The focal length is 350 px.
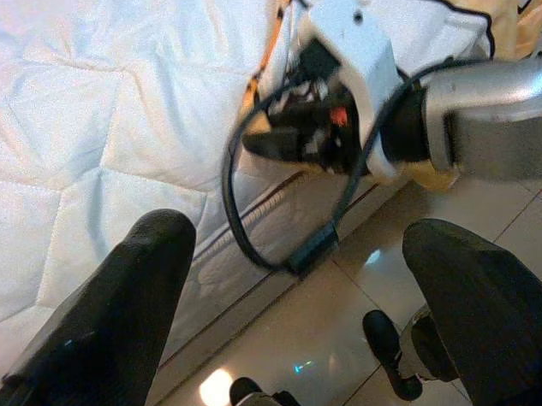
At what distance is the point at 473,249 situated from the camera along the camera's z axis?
0.253 feet

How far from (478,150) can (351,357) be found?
64.7 cm

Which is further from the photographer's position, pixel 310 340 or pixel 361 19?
pixel 310 340

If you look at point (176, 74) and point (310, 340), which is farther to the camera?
point (310, 340)

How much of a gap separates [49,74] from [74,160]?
0.083m

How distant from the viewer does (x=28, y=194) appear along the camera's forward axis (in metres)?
0.249

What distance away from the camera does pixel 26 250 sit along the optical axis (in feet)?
0.797

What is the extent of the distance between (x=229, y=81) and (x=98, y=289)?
0.257 meters

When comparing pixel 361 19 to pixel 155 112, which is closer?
pixel 361 19

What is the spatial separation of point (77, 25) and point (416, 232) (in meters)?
0.340

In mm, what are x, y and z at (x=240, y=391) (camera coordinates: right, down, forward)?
(-56, 339, 624)

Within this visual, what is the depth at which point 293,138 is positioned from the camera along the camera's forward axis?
23.5cm

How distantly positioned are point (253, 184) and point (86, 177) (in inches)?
5.15

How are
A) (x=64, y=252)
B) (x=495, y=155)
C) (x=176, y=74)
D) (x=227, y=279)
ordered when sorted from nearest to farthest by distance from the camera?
1. (x=495, y=155)
2. (x=64, y=252)
3. (x=176, y=74)
4. (x=227, y=279)

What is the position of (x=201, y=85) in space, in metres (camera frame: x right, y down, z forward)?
(-0.058, -0.098, 0.290)

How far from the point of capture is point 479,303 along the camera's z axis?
0.231ft

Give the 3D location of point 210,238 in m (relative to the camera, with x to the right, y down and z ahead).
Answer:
(-0.055, 0.032, 0.313)

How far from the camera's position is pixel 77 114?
10.70 inches

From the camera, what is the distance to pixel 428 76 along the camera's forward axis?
0.217m

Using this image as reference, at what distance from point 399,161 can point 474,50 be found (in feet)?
0.594

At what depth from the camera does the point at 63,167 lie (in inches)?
10.17

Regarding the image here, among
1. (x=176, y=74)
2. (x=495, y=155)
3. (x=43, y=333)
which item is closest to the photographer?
(x=43, y=333)

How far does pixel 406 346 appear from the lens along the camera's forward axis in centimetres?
55.4
